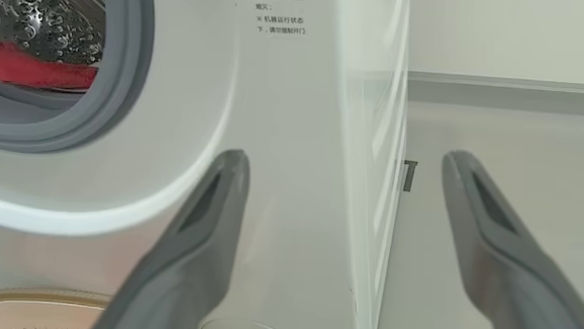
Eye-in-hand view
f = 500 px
What's the depth of pixel (370,204) in this frame?
A) 61.0 cm B) 25.0 cm C) 39.1 cm D) 95.3 cm
Answer:
C
Checking: how far is pixel (17,281) from my camera right now?
A) 24.4 cm B) 50.6 cm C) 11.8 cm
Answer:
B
Which has the larger distance to the camera, pixel (490,67) or pixel (132,200)?
A) pixel (490,67) B) pixel (132,200)
Answer:
A
Find the distance between pixel (17,281) and pixel (200,159).
A) 27.9 cm B) 9.9 cm C) 46.8 cm D) 16.6 cm
Answer:
A
